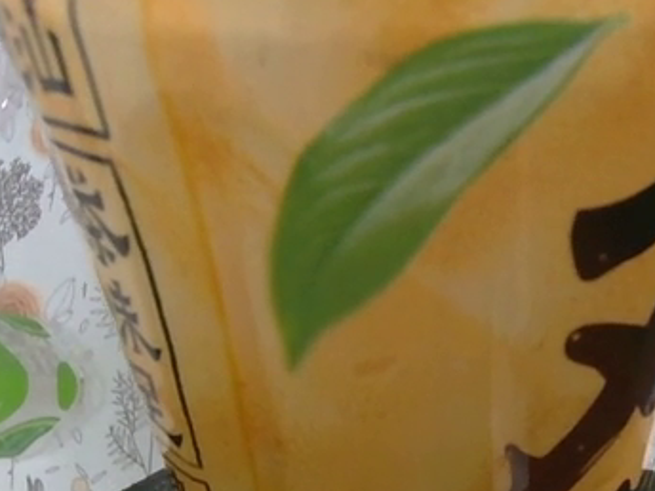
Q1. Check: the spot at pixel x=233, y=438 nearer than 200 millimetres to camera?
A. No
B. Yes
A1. B. Yes

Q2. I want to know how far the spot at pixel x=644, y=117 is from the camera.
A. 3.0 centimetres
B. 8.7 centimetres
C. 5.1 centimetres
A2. C. 5.1 centimetres

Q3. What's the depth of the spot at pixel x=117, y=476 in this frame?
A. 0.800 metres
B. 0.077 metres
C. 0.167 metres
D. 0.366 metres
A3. D. 0.366 metres

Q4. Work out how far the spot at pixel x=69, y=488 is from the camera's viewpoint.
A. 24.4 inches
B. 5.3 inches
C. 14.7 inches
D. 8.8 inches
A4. C. 14.7 inches

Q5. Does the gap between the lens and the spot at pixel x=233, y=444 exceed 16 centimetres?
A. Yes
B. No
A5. B. No

